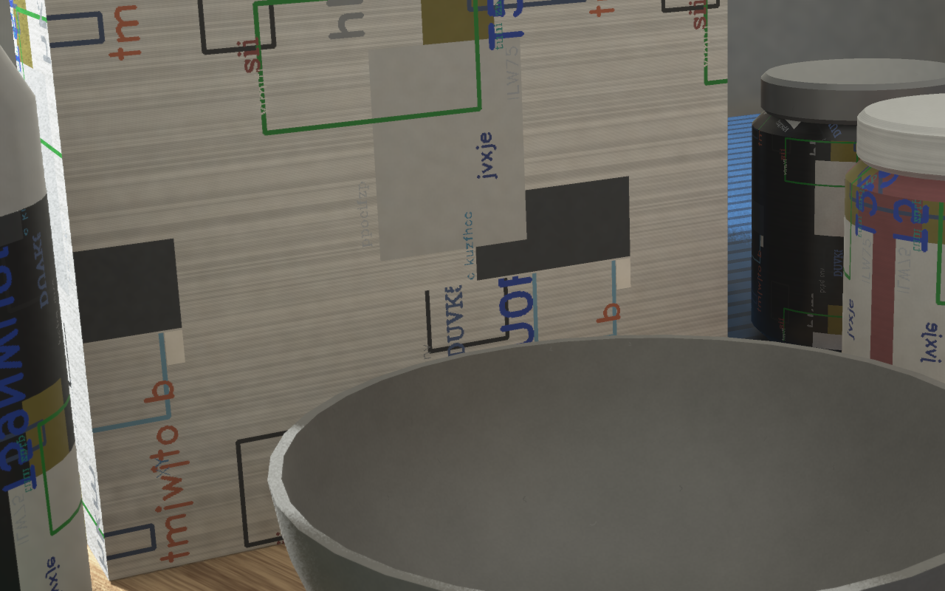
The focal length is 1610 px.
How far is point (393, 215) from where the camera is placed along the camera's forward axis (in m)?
0.46

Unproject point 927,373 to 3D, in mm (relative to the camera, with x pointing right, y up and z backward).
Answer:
(131, -22, -464)

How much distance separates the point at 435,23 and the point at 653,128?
0.08 m

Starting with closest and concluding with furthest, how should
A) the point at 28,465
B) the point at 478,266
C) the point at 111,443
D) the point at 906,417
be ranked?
1. the point at 28,465
2. the point at 906,417
3. the point at 111,443
4. the point at 478,266

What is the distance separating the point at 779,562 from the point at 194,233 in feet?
0.58

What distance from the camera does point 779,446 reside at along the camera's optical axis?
425 mm

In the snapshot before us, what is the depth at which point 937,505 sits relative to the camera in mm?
383

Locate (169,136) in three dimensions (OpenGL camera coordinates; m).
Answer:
(-0.081, 0.042, -0.427)

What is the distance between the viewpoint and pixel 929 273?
456 mm

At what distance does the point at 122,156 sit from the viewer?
1.387ft

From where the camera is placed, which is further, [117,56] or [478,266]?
[478,266]

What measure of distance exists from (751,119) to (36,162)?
0.87 meters

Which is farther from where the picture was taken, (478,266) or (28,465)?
(478,266)

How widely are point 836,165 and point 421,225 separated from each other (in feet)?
0.64

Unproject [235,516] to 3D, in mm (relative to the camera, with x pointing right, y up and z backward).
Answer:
(-68, -63, -460)

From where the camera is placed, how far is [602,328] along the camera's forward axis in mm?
498

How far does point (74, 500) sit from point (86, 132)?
0.10 meters

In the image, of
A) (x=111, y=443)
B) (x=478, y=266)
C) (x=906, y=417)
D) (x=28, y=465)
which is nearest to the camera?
(x=28, y=465)

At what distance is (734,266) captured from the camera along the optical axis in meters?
0.76

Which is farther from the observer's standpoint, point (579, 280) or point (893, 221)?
point (579, 280)

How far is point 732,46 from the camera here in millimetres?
1182

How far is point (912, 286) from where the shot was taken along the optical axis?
0.46 m

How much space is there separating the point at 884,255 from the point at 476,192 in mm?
120
